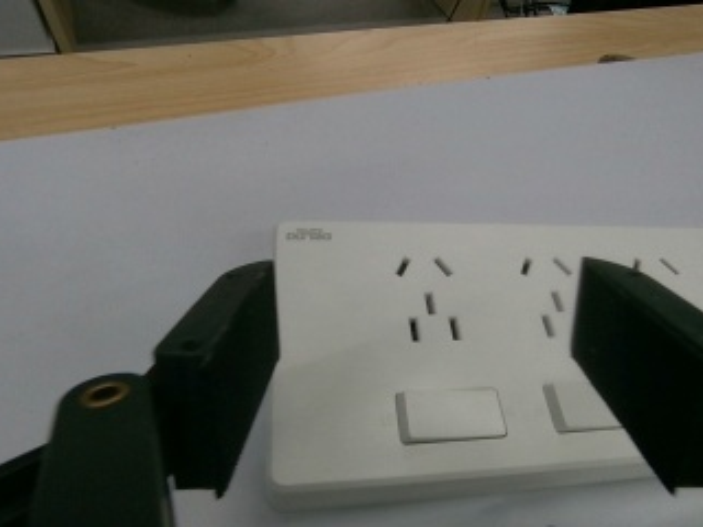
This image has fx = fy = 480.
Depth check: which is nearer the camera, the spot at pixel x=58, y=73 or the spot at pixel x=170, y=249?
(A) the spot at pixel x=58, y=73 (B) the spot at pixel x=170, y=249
(B)

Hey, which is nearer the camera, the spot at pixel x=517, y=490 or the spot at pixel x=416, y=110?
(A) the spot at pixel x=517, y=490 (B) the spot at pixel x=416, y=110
(A)

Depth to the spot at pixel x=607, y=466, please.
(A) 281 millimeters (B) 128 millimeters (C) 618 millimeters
(B)

